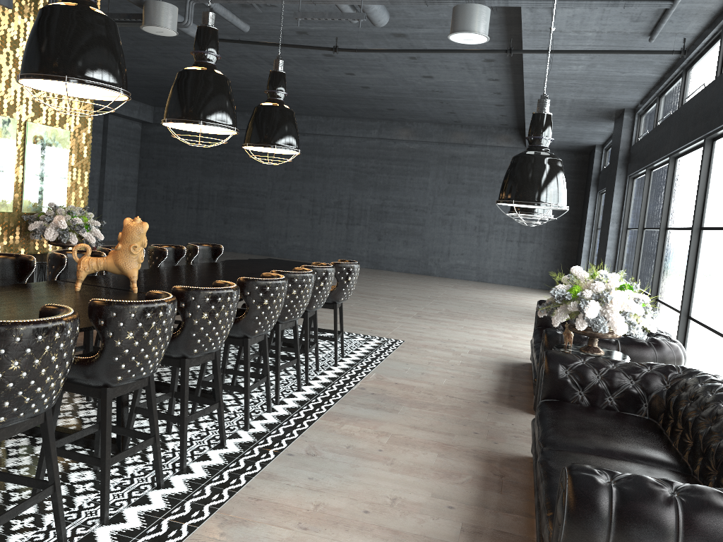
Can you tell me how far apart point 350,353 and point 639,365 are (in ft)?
11.7

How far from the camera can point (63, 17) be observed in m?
3.45

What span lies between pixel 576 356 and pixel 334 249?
48.2ft

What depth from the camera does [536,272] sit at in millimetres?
17331

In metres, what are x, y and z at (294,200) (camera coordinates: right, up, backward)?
(-2.03, 1.97, -19.06)

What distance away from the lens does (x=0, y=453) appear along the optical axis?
12.1 feet

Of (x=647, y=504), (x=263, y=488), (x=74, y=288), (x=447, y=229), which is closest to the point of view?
(x=647, y=504)

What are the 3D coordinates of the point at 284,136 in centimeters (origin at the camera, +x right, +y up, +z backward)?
(-77, 128, -628)

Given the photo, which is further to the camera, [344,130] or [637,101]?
[344,130]

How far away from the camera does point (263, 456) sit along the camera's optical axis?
4023mm

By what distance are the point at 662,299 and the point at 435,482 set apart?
4.75 m

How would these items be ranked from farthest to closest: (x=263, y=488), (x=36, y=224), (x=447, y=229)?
1. (x=447, y=229)
2. (x=36, y=224)
3. (x=263, y=488)

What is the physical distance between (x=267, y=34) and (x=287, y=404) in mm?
7018

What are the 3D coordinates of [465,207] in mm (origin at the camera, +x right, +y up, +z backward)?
(2952, 1631, -17744)

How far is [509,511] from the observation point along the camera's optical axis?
3594 millimetres

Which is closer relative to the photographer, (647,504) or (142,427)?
(647,504)

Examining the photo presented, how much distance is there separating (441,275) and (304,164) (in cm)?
530

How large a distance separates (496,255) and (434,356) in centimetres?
1059

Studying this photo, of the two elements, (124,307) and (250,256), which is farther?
(250,256)

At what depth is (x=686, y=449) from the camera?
3.42 m

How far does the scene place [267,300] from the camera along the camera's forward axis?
440 cm

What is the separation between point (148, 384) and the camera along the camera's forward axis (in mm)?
3345

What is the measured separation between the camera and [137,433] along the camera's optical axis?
3441 millimetres
